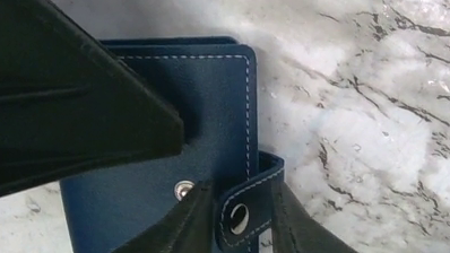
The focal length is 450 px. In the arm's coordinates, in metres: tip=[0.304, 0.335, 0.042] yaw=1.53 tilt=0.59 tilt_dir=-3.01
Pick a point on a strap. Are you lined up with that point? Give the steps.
Strap: pixel (244, 209)
Where the gripper would land: (241, 192)
Offset right in the picture ≈ 0.001 m
Offset up in the picture ≈ -0.004 m
Picture right, in the arm's axes = (cos(yaw), sin(yaw)) = (cos(1.53), sin(1.53)) = (0.041, 0.999)
Picture up, in the arm's axes = (-sin(yaw), cos(yaw)) = (-0.999, 0.041)
Move = offset right · picture right + offset up · picture up = 0.001 · (0.041, 0.999) + (-0.004) · (-0.999, 0.041) = (0.004, 0.001) m
Target = tip + move = (0.304, 0.335) + (0.004, 0.001) = (0.308, 0.336) m
Distance to move = √(0.004² + 0.001²) = 0.004 m
Lined up (within 0.02 m)? 0.004 < 0.02, so yes
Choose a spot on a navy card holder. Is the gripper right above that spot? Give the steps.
Navy card holder: pixel (204, 75)
Where the gripper would land: (241, 192)
Offset right in the picture ≈ -0.013 m
Offset up in the picture ≈ 0.039 m
Picture right, in the arm's axes = (cos(yaw), sin(yaw)) = (cos(1.53), sin(1.53)) = (0.041, 0.999)
Picture up, in the arm's axes = (-sin(yaw), cos(yaw)) = (-0.999, 0.041)
Move = offset right · picture right + offset up · picture up = -0.013 · (0.041, 0.999) + 0.039 · (-0.999, 0.041) = (-0.039, -0.011) m
Target = tip + move = (0.304, 0.335) + (-0.039, -0.011) = (0.265, 0.324) m
Distance to move = √((-0.039)² + (-0.011)²) = 0.041 m
Lined up (within 0.02 m)? 0.041 ≥ 0.02, so no
